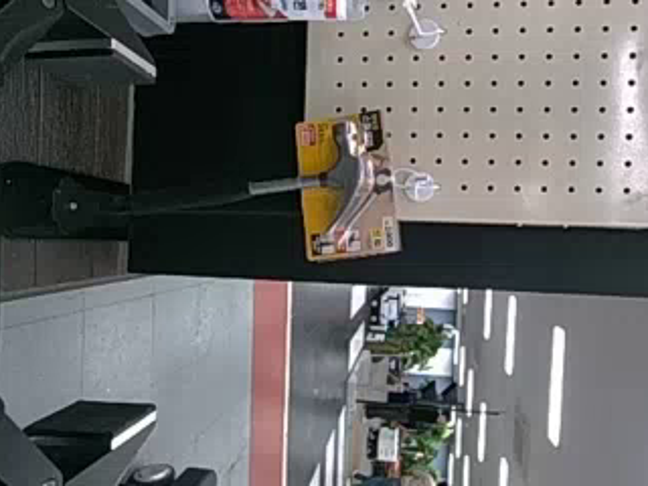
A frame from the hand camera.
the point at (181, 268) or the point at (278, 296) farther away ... point at (278, 296)
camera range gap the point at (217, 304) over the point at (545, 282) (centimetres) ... 214
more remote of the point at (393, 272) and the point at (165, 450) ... point at (165, 450)
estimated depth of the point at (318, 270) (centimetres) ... 55
